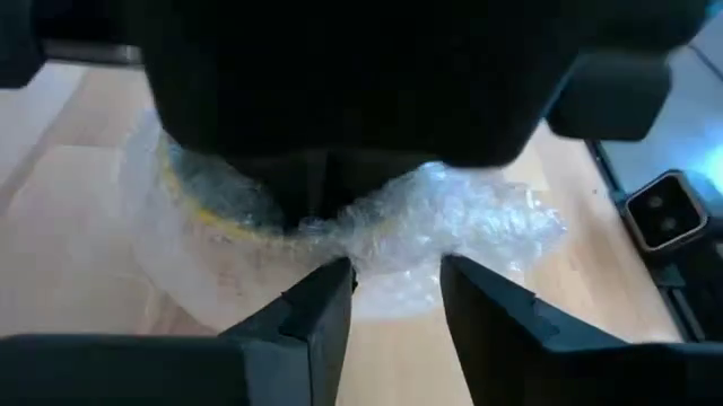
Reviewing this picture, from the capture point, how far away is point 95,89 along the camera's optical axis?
27.2cm

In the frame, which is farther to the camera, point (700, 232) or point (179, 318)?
point (700, 232)

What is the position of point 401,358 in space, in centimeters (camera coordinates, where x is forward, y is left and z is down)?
(19.7, -2.0, 8.2)

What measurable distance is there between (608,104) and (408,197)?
0.060 metres

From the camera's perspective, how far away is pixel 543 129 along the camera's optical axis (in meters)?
0.339

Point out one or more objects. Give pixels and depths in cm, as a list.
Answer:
- wrap [452,227]: 10.6 cm

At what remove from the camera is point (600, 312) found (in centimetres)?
23.4

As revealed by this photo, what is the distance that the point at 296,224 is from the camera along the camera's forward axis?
113 millimetres

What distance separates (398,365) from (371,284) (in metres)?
0.104

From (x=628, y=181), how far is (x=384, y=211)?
304 mm

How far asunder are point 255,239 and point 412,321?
0.431ft

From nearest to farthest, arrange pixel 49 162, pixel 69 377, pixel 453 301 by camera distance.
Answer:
pixel 69 377, pixel 453 301, pixel 49 162

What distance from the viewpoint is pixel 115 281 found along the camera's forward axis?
194 mm

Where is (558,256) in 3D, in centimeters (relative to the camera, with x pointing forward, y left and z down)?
(25.5, -13.6, 3.5)

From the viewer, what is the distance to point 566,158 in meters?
0.320

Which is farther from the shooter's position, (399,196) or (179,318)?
(179,318)

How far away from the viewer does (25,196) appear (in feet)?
0.700

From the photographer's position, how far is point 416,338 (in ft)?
0.671
